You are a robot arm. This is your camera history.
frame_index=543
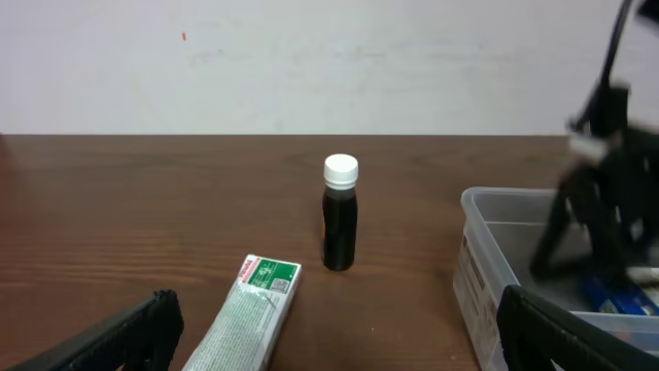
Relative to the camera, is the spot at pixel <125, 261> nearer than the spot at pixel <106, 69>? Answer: yes
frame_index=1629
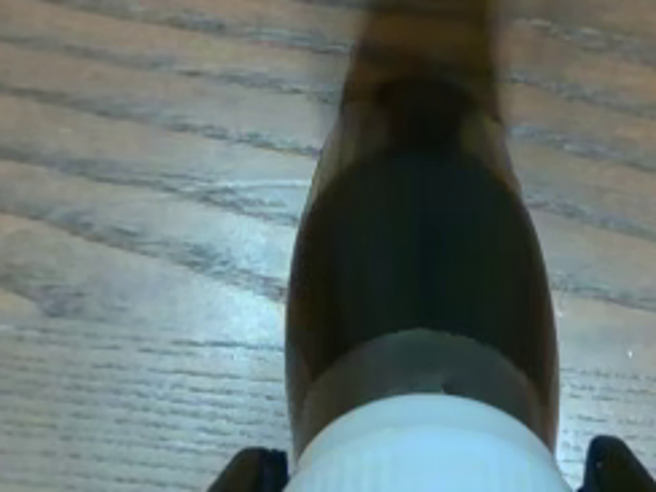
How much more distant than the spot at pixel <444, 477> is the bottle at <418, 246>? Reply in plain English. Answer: From the viewpoint, the bottle at <418, 246> is farther than the spot at pixel <444, 477> by approximately 1.4 in.
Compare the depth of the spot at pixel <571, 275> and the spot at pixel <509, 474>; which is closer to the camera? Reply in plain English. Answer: Of the spot at pixel <571, 275> and the spot at pixel <509, 474>, the one in front from the camera's view is the spot at pixel <509, 474>.
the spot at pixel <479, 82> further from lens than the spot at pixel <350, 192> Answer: yes
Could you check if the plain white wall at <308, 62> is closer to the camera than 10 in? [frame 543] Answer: no
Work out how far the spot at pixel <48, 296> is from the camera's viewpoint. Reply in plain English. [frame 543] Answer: The spot at pixel <48, 296> appears at a camera distance of 11.8 in.
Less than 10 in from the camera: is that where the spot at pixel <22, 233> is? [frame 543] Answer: no
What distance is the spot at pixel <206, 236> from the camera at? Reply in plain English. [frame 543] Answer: Looking through the camera, the spot at pixel <206, 236> is about 14.8 in away.
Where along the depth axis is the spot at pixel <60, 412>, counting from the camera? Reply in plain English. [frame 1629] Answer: In camera coordinates, the spot at pixel <60, 412> has a depth of 7.8 in.
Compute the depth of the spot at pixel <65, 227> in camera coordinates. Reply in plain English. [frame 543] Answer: Seen from the camera, the spot at pixel <65, 227> lies at a depth of 15.0 in.
